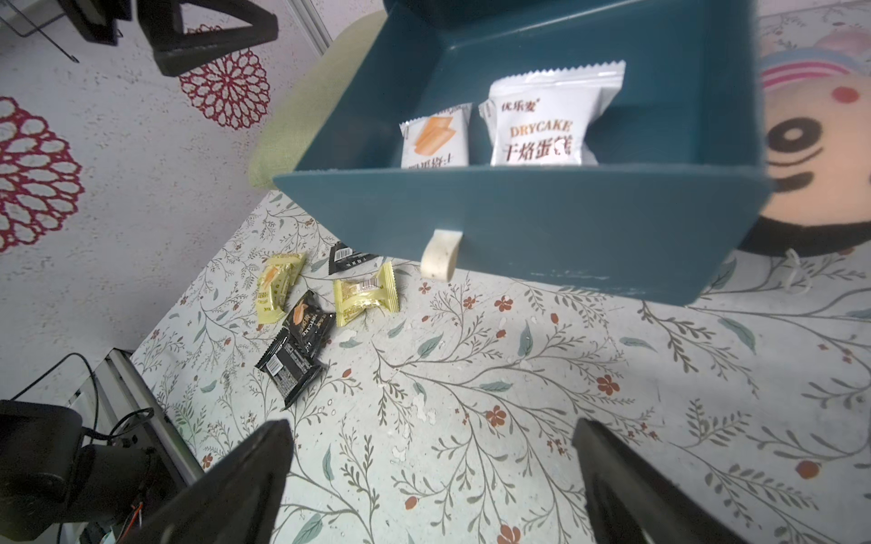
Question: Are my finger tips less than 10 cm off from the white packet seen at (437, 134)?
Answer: nope

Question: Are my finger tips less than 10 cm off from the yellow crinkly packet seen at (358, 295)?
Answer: nope

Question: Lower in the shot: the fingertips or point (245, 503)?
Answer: point (245, 503)

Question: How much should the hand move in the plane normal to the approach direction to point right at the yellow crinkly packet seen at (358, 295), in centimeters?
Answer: left by 8.5 cm / down by 9.3 cm

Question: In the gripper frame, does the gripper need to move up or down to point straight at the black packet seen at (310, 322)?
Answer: down

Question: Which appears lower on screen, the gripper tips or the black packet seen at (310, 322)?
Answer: the gripper tips

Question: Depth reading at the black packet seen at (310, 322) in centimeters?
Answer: 36.4 cm

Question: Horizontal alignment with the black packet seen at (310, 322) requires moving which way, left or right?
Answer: left

